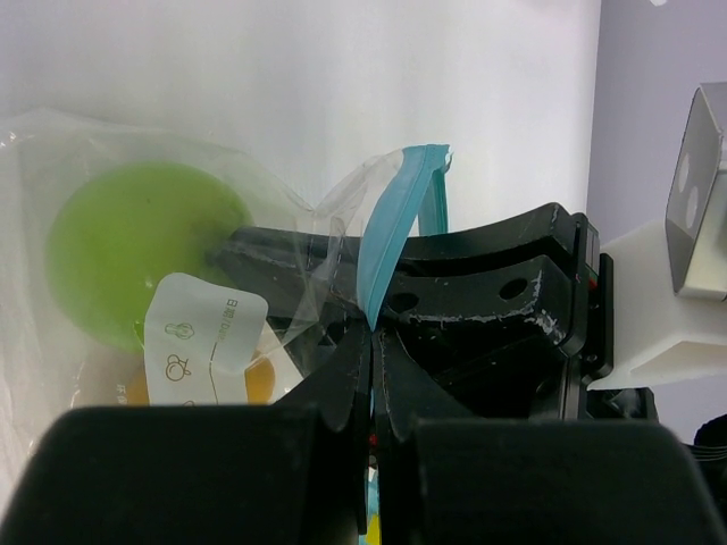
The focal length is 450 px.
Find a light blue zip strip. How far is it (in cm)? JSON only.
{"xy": [415, 192], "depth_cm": 14.1}
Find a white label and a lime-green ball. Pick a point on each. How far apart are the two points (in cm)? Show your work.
White label: pixel (202, 326), depth: about 16.0 cm
Lime-green ball: pixel (144, 221), depth: about 20.4 cm
Gap across the image: about 6.1 cm
Depth gap = 20.4 - 16.0 = 4.4 cm
Straight-line distance = sqrt(gap across the image^2 + depth gap^2) = sqrt(6.1^2 + 4.4^2) = 7.5 cm
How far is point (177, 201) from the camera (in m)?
0.215
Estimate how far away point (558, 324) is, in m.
0.108
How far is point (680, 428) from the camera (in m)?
0.607
